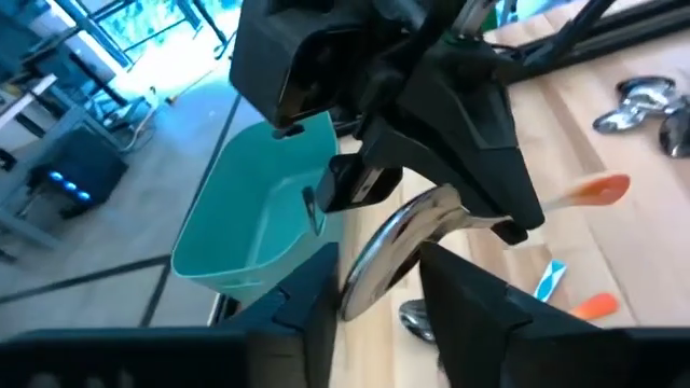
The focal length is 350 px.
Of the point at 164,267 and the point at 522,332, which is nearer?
the point at 522,332

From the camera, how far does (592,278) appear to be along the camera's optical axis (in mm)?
332

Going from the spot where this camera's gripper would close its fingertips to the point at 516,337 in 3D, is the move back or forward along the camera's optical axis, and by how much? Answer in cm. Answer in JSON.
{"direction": "back", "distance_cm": 5.4}

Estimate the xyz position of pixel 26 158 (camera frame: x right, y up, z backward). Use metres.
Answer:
(-2.457, 0.294, -2.636)

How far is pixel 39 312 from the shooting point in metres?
2.172

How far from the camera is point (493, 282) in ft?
0.251

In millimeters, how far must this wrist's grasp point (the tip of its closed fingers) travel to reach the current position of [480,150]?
67

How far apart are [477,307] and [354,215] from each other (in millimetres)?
443

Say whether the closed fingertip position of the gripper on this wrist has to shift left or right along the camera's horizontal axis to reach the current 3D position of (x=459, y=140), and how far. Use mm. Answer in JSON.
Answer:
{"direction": "right", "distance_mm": 37}

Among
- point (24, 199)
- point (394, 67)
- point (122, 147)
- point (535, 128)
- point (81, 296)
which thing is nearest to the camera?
point (394, 67)

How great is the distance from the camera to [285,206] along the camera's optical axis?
1.899ft

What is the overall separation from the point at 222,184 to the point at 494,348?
1.670ft

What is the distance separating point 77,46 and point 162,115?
1156 mm

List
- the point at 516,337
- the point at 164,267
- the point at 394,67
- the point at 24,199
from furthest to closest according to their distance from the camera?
the point at 24,199 → the point at 164,267 → the point at 394,67 → the point at 516,337

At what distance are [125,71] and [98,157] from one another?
1817mm

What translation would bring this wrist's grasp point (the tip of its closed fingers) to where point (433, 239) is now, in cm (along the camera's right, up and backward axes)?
(2.0, 0.4, -1.4)

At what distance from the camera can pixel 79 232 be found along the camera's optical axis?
2.665m

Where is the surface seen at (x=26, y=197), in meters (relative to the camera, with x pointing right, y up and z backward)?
(-2.469, -0.002, -2.649)

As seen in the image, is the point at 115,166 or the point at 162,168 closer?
the point at 162,168

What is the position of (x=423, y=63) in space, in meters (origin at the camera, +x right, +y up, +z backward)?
(0.031, 0.056, -0.145)

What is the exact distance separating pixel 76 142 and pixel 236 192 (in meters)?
3.014

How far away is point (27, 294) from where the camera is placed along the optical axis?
2.365 meters

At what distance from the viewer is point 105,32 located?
3.908 metres

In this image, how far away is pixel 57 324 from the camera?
2009 mm

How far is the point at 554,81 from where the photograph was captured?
51.9 cm

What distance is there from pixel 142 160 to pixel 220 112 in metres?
0.822

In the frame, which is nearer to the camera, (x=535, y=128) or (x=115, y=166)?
(x=535, y=128)
